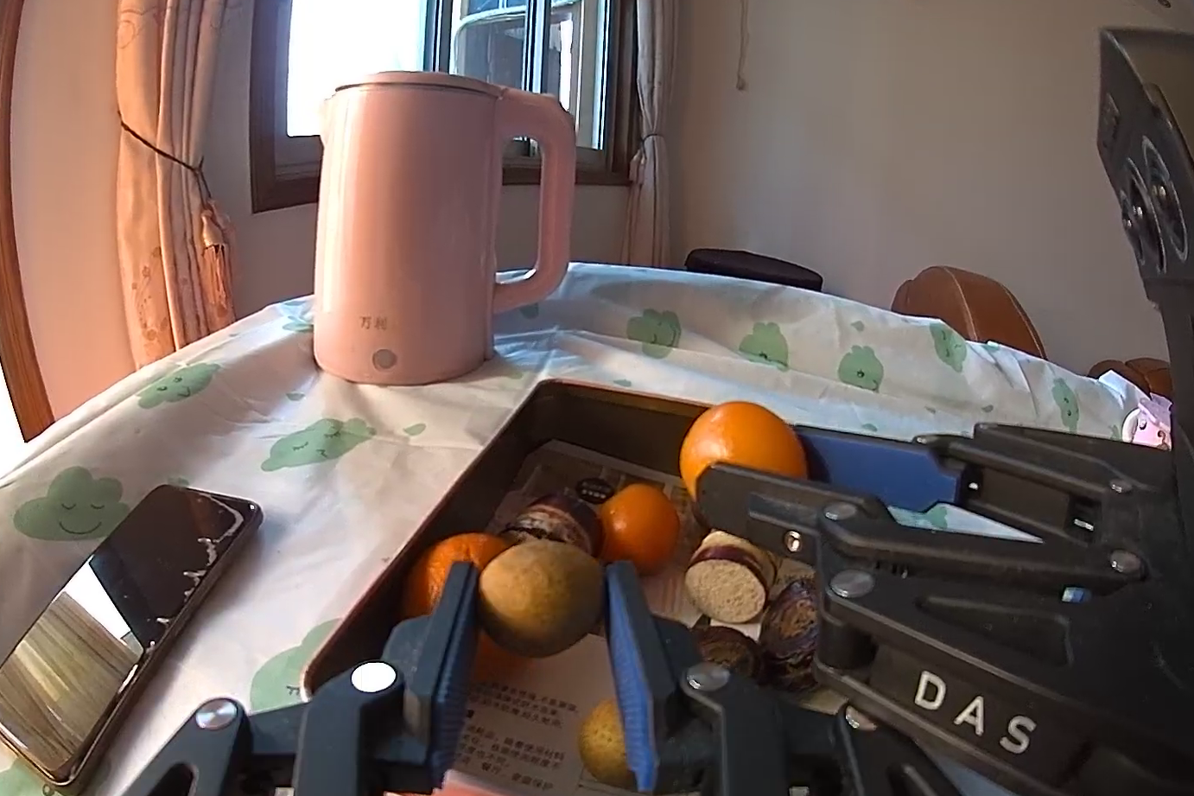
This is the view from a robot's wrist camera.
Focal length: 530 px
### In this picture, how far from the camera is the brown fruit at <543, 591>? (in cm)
10.4

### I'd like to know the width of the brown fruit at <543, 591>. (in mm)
26

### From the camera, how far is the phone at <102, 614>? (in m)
0.146

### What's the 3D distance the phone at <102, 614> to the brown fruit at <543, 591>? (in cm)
18.3

